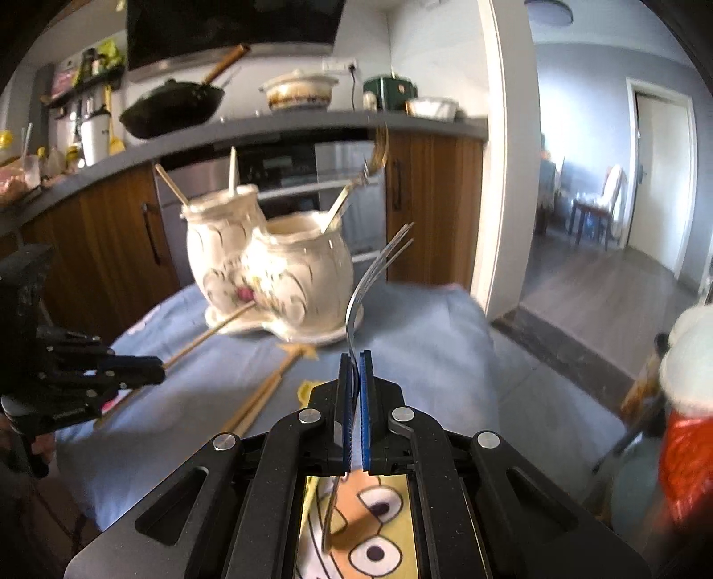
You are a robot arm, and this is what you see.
### I'd like to know which is nearer the camera: the surface at (x=220, y=136) or the surface at (x=325, y=396).
The surface at (x=325, y=396)

### Distance from camera to the surface at (x=579, y=347) minus distance to the surface at (x=269, y=405): what is it?
About 66.8 centimeters

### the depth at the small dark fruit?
Not in view

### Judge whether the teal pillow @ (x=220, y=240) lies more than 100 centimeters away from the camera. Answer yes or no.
Not in frame

### What is the depth value of the pot @ (x=299, y=89)?
About 66.7 centimeters

